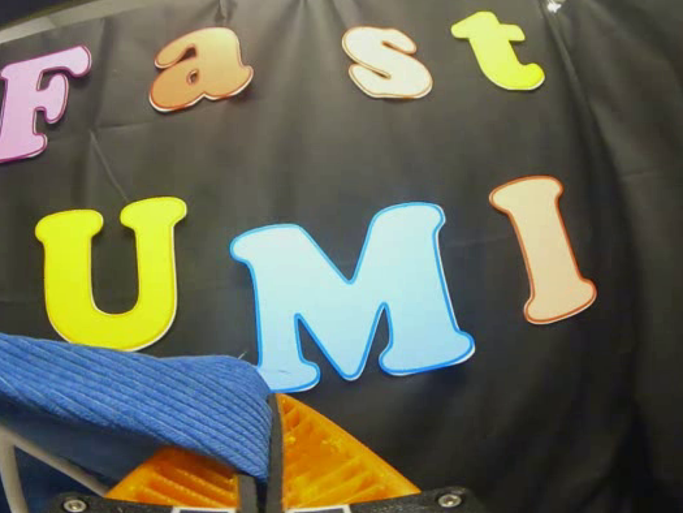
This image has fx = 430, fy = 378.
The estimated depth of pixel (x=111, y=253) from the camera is 60.7 cm.
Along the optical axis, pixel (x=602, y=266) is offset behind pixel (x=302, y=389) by 14.6 cm.
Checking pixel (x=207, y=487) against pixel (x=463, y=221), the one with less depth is pixel (x=207, y=487).
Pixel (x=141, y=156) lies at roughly 65.6 cm from the camera.
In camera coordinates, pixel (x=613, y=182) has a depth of 74.1 cm.
